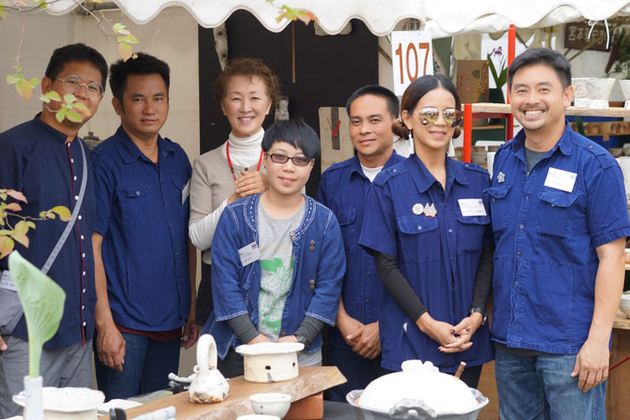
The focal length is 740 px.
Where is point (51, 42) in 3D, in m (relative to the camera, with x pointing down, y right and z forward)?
(-0.99, -1.56, 4.41)

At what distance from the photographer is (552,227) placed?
243 centimetres

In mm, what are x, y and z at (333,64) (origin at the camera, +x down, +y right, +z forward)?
(-855, 107, 4371)

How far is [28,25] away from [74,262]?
2.15 metres

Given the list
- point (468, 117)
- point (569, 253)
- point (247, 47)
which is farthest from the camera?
point (247, 47)

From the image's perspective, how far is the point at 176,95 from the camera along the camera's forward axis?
15.3 feet

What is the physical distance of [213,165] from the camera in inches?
123

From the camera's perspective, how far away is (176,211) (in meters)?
3.19

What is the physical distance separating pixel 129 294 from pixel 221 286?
60cm

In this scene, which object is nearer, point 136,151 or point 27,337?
point 27,337

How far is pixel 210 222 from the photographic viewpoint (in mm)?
2910

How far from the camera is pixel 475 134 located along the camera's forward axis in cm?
519

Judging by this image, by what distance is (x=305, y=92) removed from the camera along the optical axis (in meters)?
4.47

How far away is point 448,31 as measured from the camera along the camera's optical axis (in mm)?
3633

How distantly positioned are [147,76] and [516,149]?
1.59 metres

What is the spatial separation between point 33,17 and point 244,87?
6.06 feet

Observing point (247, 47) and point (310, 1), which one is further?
point (247, 47)

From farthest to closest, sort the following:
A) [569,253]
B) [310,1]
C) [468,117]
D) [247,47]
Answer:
1. [247,47]
2. [468,117]
3. [310,1]
4. [569,253]

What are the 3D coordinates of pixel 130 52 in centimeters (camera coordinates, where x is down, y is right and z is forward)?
(-43, -50, 202)

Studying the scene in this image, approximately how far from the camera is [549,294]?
2.43 metres

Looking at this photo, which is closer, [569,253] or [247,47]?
[569,253]

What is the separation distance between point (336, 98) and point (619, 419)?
7.64 ft

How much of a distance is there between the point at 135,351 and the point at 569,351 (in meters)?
1.73
